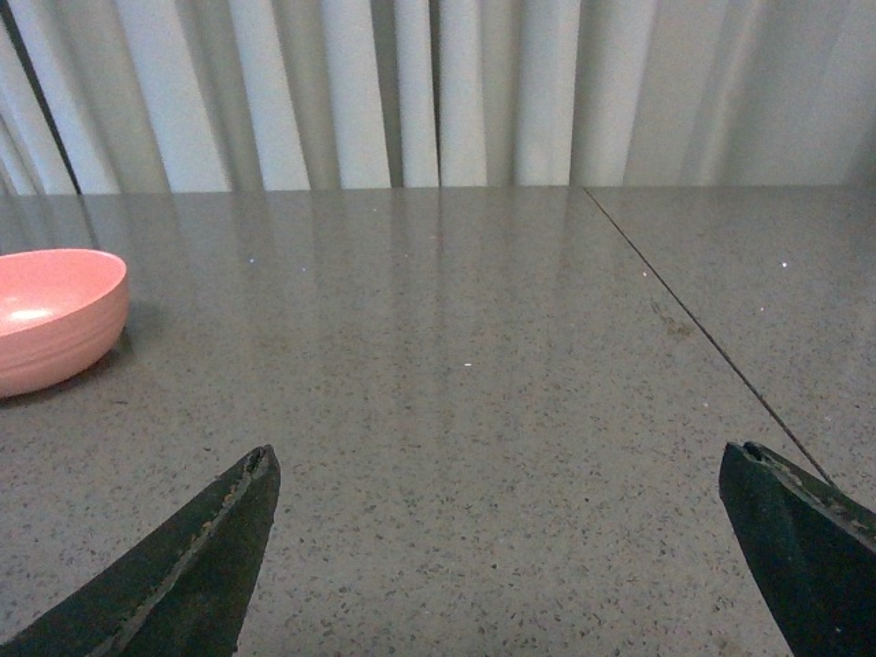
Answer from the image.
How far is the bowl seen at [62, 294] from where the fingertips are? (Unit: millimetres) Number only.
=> 403
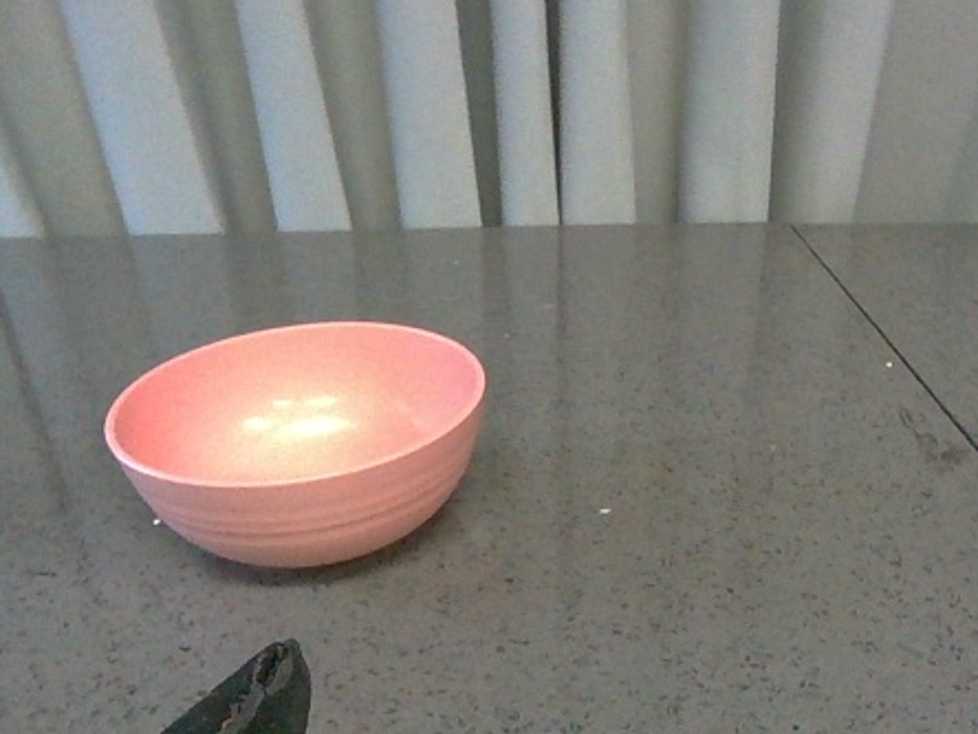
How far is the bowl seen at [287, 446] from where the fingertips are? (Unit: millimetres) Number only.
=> 316
